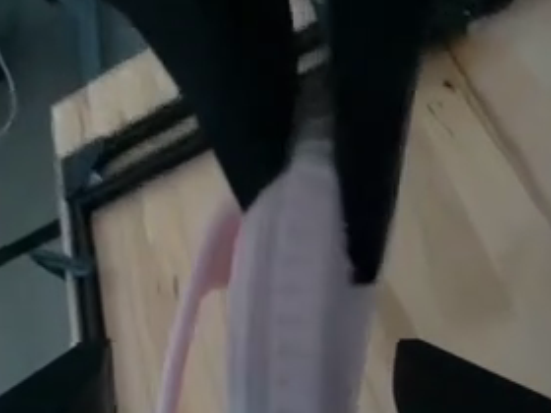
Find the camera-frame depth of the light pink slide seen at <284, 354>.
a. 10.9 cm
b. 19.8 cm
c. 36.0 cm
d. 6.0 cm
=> a
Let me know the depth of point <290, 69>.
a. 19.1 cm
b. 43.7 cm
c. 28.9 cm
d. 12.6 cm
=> d
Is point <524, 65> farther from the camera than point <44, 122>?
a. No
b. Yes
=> a
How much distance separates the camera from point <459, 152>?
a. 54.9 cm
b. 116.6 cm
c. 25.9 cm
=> a
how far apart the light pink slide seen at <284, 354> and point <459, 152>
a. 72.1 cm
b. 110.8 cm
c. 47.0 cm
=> c
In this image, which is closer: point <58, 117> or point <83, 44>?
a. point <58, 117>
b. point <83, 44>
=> a
